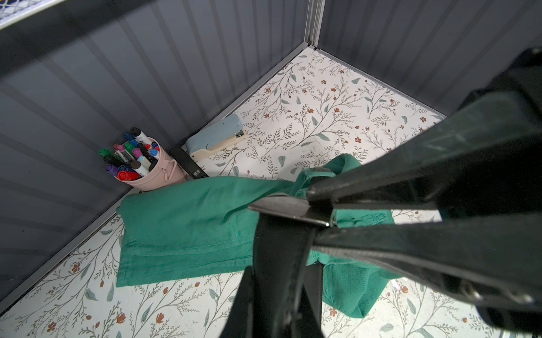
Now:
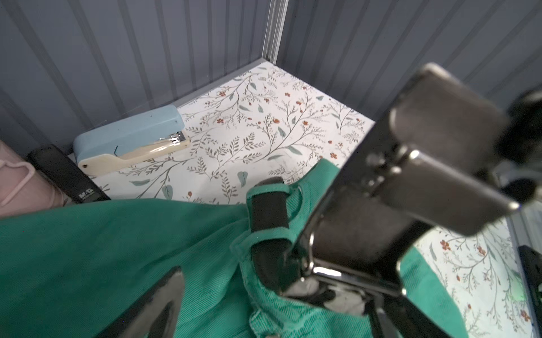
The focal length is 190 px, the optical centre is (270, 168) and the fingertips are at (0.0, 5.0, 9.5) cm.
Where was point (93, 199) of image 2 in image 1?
[200, 176]
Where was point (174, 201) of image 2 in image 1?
[239, 177]
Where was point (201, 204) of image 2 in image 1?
[255, 179]
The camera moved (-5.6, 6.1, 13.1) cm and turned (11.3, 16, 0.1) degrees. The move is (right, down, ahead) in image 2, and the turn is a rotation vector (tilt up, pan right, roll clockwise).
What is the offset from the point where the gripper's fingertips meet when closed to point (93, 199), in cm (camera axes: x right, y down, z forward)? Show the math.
Match in image 1: (200, 176)
Lens distortion: small
With the camera's turn undone = (200, 176) rotated by (-11.3, -16, -0.1) degrees = (127, 219)
Parallax in x = 127 - 93 = 34 px
Pixels from centre = 127 - 270 = -143 px
Depth = (focal length × move right - pixels from centre × move ahead) / parallax = (190 × (-5.6) - (-143) × 13.1) / 34 = (-1064 - (-1873.3)) / 34 = 809.3 / 34 = 23.8 cm
Right of the camera ≈ -22.2 cm
Down from the camera ≈ 3.6 cm
From the fingertips = (right, down, depth) - fingertips = (-22.2, 3.6, 23.8) - (0.0, 5.0, 9.5) = (-22.2, -1.4, 14.3) cm
Between the fingers? no
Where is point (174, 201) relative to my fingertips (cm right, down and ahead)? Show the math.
Match in image 1: (239, 177)
Lens distortion: small, but non-square pixels can throw off triangulation
Estimated depth ≈ 26.0 cm
Right of the camera ≈ -13.1 cm
Down from the camera ≈ 4.2 cm
From the fingertips = (right, down, depth) - fingertips = (-13.1, 4.2, 26.0) - (0.0, 5.0, 9.5) = (-13.1, -0.8, 16.5) cm
Between the fingers? no
